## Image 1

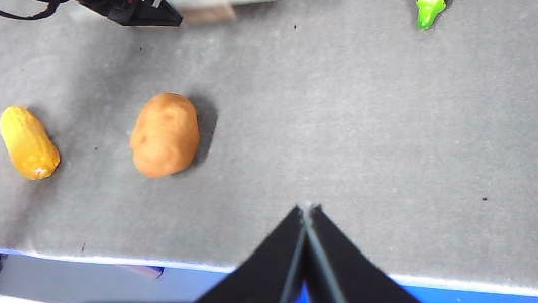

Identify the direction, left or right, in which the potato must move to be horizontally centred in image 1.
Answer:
right
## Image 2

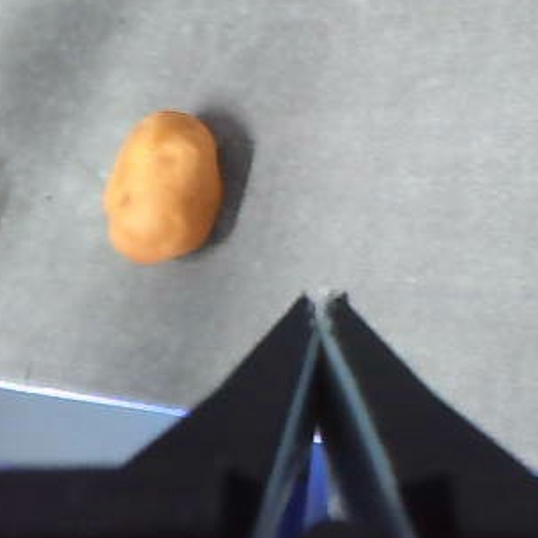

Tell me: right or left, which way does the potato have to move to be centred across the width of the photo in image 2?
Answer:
right
